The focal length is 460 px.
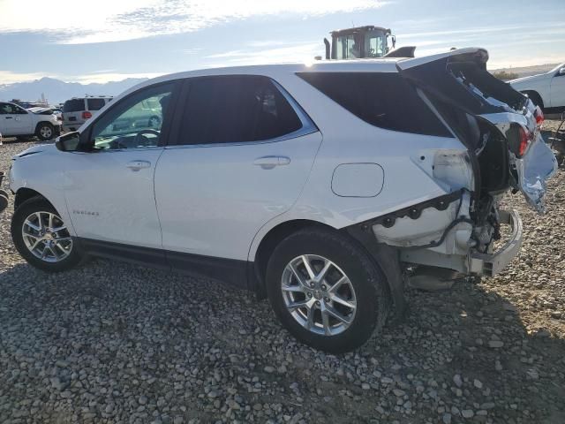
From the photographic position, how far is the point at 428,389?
2.68 meters

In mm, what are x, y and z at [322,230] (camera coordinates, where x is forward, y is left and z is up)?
(2867, -253, -114)

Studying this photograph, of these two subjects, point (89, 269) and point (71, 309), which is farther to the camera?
point (89, 269)

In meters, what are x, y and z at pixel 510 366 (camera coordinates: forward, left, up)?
(2.85, -1.43, -0.96)

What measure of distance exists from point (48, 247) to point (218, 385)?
2.56 meters

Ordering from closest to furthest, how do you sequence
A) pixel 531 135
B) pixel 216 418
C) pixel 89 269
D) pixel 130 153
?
pixel 216 418 < pixel 531 135 < pixel 130 153 < pixel 89 269

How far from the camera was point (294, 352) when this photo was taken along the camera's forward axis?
121 inches

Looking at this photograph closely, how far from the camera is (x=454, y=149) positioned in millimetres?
2518

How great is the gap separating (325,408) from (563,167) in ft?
24.2

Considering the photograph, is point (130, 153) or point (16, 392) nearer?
point (16, 392)

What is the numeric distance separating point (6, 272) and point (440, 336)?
4.08 meters

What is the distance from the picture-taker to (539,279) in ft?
12.9

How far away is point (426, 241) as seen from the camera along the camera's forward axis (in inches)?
104

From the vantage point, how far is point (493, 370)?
111 inches

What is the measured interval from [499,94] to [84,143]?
3386 mm

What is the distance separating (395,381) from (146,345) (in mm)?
1697

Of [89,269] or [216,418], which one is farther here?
[89,269]

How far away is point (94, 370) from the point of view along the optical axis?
2.92 metres

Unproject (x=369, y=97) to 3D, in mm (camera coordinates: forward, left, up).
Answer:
(2791, -533, 701)

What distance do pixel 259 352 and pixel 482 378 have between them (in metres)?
1.40

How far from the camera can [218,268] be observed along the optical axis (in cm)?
332

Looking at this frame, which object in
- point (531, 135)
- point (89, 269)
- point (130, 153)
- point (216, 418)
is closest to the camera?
point (216, 418)

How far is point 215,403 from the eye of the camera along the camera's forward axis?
103 inches
